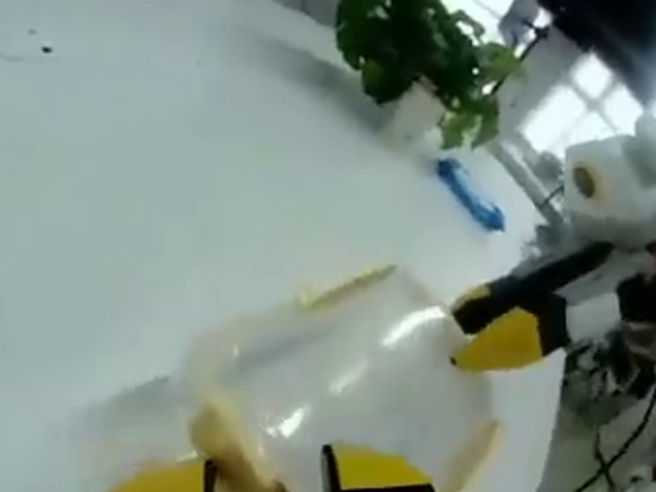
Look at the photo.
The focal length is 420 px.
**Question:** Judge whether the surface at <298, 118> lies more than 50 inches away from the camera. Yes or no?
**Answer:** no

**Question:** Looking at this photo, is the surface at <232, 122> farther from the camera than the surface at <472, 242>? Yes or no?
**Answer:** no

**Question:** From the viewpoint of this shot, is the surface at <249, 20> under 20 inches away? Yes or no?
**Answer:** no

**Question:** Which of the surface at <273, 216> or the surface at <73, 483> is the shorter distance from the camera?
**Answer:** the surface at <73, 483>

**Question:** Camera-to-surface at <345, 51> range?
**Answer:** approximately 27.9 inches

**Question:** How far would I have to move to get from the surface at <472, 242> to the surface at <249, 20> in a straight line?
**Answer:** approximately 23.4 inches

